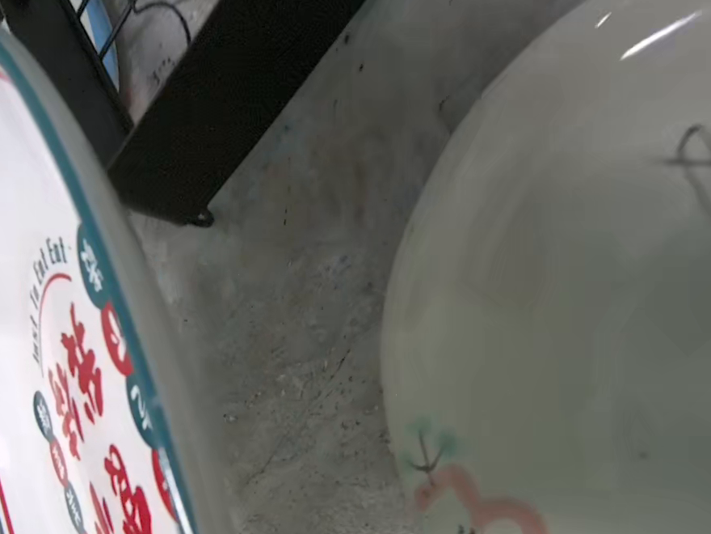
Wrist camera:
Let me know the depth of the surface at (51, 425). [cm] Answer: The surface at (51, 425) sits about 15.1 centimeters away.
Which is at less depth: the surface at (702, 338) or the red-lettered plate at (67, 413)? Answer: That would be the red-lettered plate at (67, 413).
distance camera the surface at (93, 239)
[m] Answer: 0.064 meters or so.
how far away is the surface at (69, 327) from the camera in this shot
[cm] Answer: Estimated at 12.3 centimeters.
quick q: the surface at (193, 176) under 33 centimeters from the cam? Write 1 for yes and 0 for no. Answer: 1
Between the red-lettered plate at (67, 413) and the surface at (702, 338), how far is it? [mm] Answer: approx 175 millimeters
